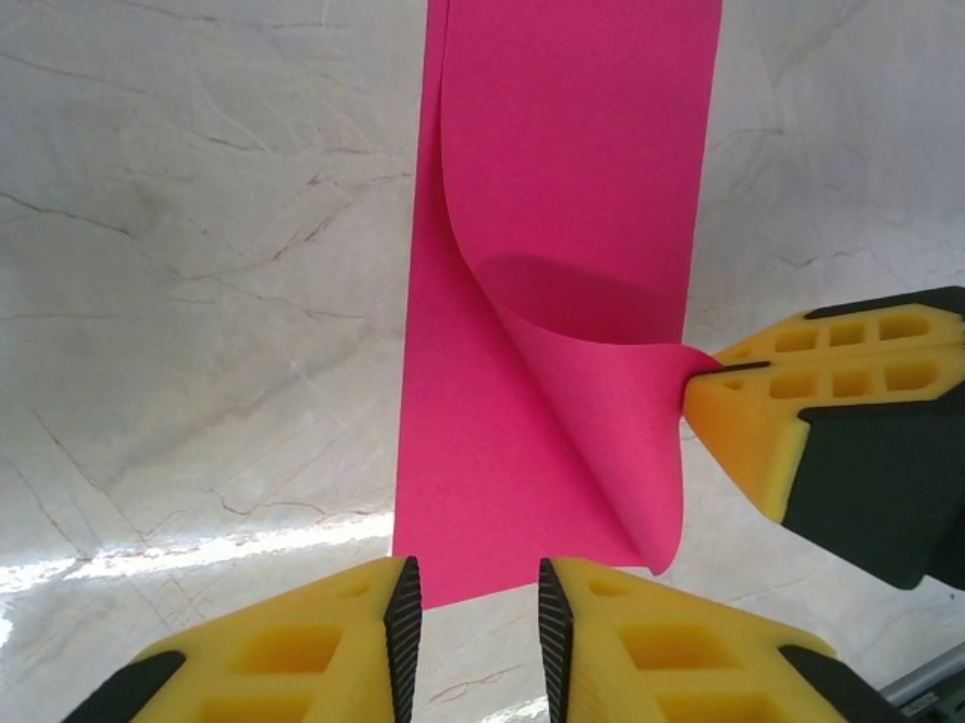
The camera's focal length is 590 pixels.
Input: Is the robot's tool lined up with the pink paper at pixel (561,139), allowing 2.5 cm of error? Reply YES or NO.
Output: NO
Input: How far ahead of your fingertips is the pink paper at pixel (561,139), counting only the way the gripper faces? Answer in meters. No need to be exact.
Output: roughly 0.11 m
